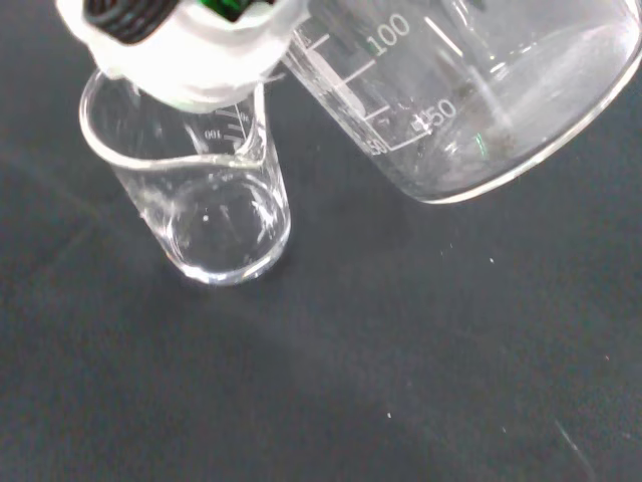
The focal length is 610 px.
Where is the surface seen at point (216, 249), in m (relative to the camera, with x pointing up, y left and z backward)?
(-0.003, 0.048, -0.274)

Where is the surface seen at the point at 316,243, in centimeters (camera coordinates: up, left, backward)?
(-0.1, 0.4, -30.2)

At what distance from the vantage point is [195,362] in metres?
0.274

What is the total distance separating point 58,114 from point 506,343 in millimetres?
275

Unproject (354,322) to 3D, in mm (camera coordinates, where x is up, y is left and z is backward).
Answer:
(-37, -14, -279)

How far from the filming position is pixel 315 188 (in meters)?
0.319

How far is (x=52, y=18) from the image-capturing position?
0.400 meters

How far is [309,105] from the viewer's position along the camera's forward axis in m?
0.349

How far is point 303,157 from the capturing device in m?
0.330

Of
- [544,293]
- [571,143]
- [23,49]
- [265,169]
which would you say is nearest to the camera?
[265,169]

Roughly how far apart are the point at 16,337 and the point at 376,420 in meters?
0.169

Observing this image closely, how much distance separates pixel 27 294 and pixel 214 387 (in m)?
0.106

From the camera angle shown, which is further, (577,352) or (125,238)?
(125,238)

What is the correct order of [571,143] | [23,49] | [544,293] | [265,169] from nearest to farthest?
[265,169]
[544,293]
[571,143]
[23,49]

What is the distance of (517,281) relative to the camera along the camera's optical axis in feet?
0.934

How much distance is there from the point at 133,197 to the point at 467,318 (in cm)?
15.3

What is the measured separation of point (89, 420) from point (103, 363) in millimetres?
25

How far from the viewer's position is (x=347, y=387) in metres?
0.264

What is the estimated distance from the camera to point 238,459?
251 millimetres

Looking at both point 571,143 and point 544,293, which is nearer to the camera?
point 544,293

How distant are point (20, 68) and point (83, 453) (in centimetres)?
24.5

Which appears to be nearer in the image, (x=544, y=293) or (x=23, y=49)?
(x=544, y=293)

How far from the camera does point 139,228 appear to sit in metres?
0.313
